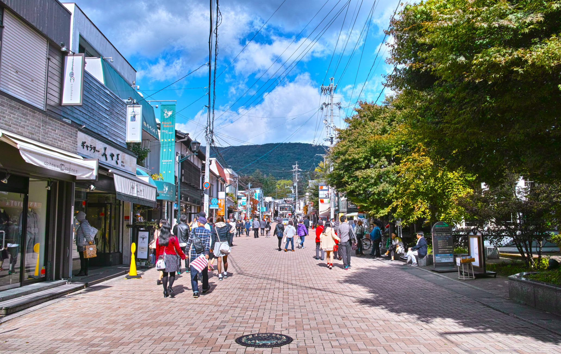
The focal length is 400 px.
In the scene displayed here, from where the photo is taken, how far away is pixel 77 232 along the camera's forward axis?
11.3 m

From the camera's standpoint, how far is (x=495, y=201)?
39.6ft

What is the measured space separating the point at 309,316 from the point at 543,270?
288 inches

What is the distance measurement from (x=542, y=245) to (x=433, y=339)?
58.4 ft

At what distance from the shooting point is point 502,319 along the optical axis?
675 cm

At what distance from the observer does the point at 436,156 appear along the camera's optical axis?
8.18 metres

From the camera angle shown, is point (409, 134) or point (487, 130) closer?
point (487, 130)

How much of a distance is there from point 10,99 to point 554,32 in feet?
32.3

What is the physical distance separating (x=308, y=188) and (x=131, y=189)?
5811 cm

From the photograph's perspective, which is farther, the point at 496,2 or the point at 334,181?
the point at 334,181

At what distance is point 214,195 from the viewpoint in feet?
165

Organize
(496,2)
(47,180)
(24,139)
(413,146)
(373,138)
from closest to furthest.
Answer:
(496,2) < (24,139) < (47,180) < (413,146) < (373,138)

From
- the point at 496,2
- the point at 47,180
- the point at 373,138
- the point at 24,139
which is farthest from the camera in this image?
the point at 373,138

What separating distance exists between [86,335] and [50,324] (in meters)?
1.17

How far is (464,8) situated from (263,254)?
1508 centimetres

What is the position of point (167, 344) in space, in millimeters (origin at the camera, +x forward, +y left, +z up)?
(5324, 1506, -2230)

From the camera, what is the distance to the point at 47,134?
965 cm

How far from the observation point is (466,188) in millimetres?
14594

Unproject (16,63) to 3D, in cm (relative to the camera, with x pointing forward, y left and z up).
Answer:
(886, 585, 252)

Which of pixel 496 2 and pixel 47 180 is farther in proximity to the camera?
pixel 47 180

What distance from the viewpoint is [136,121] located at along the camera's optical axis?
51.1 ft

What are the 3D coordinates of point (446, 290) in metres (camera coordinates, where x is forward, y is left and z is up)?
(9.66, -4.02, -2.75)

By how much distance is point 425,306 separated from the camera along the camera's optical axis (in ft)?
25.8
